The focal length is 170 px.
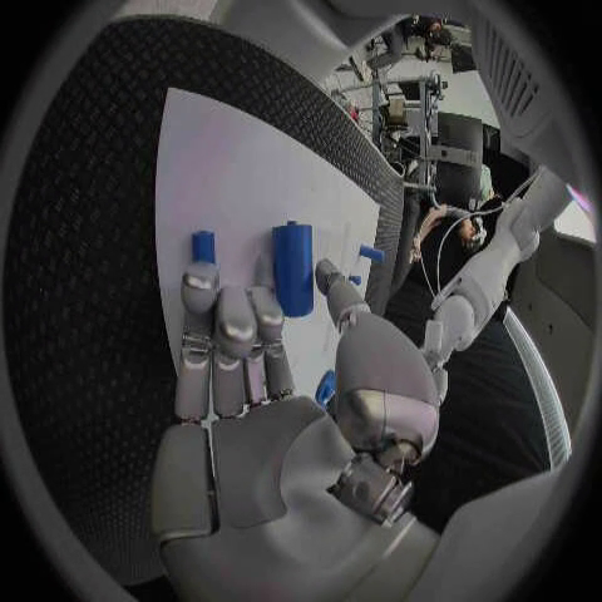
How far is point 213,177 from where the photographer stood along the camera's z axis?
0.092 m

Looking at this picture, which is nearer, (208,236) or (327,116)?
(208,236)

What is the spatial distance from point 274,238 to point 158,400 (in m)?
0.144

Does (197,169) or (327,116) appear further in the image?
(327,116)

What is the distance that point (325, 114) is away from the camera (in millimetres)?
148

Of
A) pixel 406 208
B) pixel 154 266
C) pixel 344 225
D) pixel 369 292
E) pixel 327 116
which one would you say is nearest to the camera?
pixel 154 266

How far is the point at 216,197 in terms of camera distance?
0.319ft

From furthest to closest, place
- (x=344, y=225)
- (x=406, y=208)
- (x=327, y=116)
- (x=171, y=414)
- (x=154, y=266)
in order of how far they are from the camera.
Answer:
(x=406, y=208) > (x=344, y=225) > (x=327, y=116) > (x=171, y=414) > (x=154, y=266)

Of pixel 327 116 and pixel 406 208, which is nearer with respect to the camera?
pixel 327 116

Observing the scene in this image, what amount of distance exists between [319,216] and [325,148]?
0.067 meters

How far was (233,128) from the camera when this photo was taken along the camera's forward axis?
0.294 ft

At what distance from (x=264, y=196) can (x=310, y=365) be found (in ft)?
0.679

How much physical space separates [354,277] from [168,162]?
0.255 meters

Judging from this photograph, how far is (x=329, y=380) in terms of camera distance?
31.5cm

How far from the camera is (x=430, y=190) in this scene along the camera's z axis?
0.762m

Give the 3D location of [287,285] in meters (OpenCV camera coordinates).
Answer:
(-0.007, -0.009, 0.136)

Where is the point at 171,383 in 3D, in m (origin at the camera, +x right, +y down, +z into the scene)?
(-0.099, 0.053, 0.104)

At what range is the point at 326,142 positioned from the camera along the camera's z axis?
16.1 centimetres

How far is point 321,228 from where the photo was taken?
0.618 ft

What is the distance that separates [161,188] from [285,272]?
0.101 m

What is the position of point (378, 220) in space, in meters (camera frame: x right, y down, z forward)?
(0.187, -0.147, 0.343)

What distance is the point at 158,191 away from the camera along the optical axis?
0.229ft

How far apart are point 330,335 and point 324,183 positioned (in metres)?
0.193
